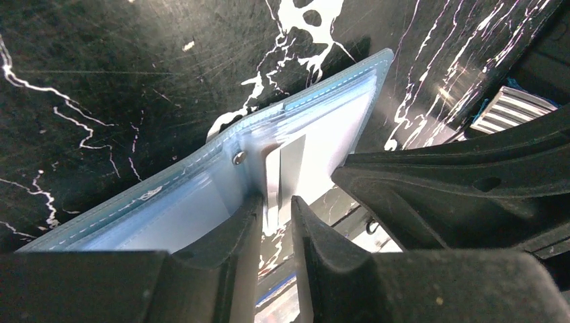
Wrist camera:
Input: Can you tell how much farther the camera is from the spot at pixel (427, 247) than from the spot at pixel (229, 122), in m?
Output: 0.05 m
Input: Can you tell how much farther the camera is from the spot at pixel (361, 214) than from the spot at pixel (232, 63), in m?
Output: 0.29 m
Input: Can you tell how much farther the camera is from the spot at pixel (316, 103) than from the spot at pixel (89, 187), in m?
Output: 0.03 m
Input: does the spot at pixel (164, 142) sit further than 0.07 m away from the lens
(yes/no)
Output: yes
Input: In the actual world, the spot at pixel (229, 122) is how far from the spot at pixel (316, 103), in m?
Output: 0.04 m
